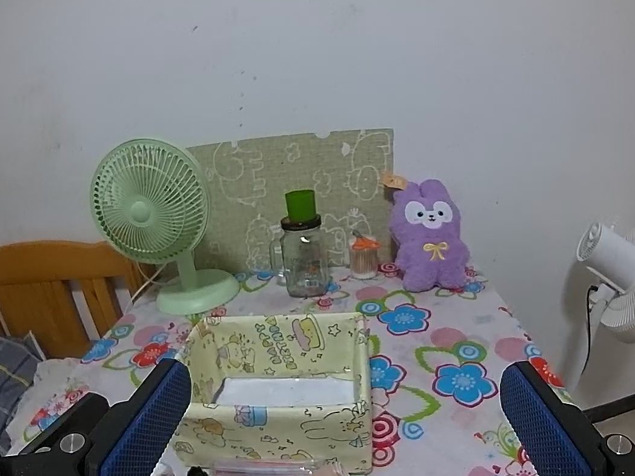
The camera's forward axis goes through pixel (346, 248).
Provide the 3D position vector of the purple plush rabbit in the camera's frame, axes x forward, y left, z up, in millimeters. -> [654, -153, 31]
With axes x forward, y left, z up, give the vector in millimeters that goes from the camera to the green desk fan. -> [527, 302, 56]
